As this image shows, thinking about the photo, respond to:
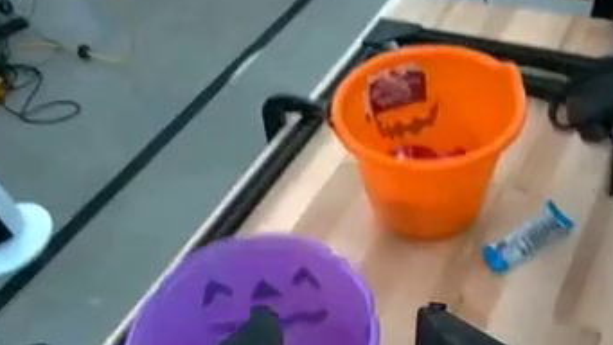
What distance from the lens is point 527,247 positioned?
548 mm

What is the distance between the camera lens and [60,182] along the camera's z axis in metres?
2.041

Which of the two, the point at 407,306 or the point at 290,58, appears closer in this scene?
the point at 407,306

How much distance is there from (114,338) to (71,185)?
1.622 meters

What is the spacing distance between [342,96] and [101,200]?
157.6 centimetres

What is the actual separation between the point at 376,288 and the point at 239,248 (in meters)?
0.167

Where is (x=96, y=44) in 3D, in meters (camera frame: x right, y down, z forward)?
(-0.948, -0.574, 2.670)

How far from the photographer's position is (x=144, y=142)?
211.9cm

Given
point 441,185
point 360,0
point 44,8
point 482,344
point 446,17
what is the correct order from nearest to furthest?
point 482,344
point 441,185
point 446,17
point 360,0
point 44,8

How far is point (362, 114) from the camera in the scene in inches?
22.92

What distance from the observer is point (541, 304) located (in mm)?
510

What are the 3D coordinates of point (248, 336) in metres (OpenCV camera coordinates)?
(-0.009, 0.026, 0.089)

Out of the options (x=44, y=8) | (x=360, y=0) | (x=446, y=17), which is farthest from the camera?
(x=44, y=8)

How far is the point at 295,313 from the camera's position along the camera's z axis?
0.488m

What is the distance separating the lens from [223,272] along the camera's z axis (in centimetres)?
45.4

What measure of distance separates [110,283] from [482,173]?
1427 millimetres

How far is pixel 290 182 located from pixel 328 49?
1754 millimetres

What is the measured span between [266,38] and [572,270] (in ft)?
6.463

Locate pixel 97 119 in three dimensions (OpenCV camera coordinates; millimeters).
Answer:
(-808, -202, 2273)

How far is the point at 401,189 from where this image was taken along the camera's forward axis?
1.666 ft

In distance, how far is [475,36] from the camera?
2.591 feet

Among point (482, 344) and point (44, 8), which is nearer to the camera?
point (482, 344)

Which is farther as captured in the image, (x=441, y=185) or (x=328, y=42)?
(x=328, y=42)
